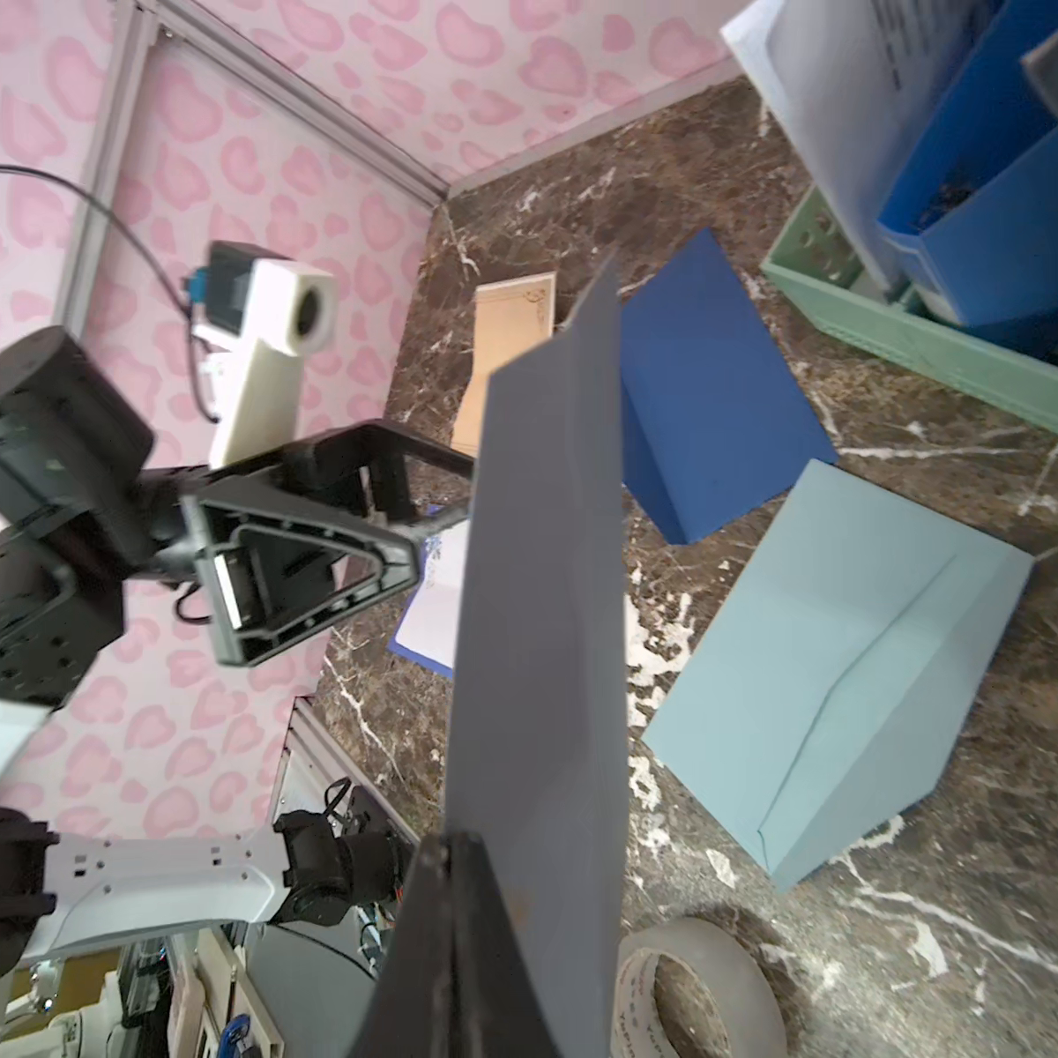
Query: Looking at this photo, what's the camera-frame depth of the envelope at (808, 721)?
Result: 36.4 cm
